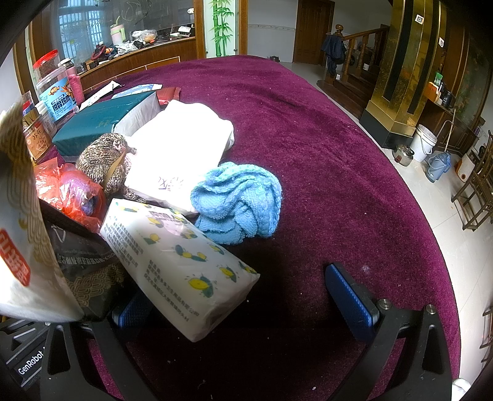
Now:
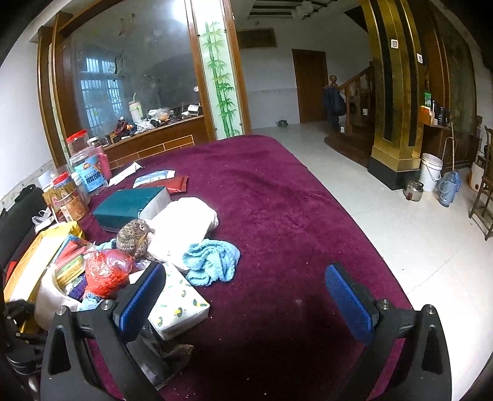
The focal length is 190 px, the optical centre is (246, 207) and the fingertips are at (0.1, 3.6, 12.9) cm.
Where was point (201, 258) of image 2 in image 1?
[231, 196]
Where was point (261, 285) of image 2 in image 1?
[317, 244]
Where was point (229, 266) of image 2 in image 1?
[272, 212]
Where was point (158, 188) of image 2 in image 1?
[143, 94]
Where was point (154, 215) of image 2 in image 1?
[136, 129]
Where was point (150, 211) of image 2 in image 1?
[130, 123]
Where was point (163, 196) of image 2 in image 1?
[150, 104]
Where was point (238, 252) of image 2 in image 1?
[280, 188]
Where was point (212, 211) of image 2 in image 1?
[228, 122]
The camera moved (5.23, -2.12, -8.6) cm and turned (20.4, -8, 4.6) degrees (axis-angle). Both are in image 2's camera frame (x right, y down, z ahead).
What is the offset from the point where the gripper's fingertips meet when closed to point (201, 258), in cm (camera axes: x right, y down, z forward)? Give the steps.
Match in image 1: (231, 196)
Lens distortion: small
Without the rotation = (231, 196) rotated by (-20.4, 8, -4.6) degrees = (260, 266)
Parallax in x = 260 − 201 = 59 px
Pixels from centre = 260 − 246 = 14 px
Depth = (focal length × move right − pixels from centre × move ahead) / parallax = (190 × 5.23 − 14 × (-8.6)) / 59 = (993.7 − (-120.4)) / 59 = 1114.1 / 59 = 18.9 cm
Right of the camera ≈ -4.7 cm
Down from the camera ≈ 5.2 cm
From the fingertips = (right, down, depth) − fingertips = (-4.7, 5.2, 18.9) − (0.1, 3.6, 12.9) = (-4.8, 1.6, 6.0) cm
Is that point where the fingertips would close? no
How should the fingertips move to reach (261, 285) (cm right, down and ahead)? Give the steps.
Match in image 1: (317, 244)
Lens distortion: small
Without the rotation = (317, 244) rotated by (-20.4, 8, -4.6) degrees = (370, 320)
Parallax in x = 370 − 261 = 109 px
Pixels from centre = 370 − 246 = 124 px
Depth = (focal length × move right − pixels from centre × move ahead) / parallax = (190 × 5.23 − 124 × (-8.6)) / 109 = (993.7 − (-1066.4)) / 109 = 2060.1 / 109 = 18.9 cm
Right of the camera ≈ 1.7 cm
Down from the camera ≈ 8.3 cm
From the fingertips = (right, down, depth) − fingertips = (1.7, 8.3, 18.9) − (0.1, 3.6, 12.9) = (1.6, 4.7, 6.0) cm
Is that point where the fingertips would close? no
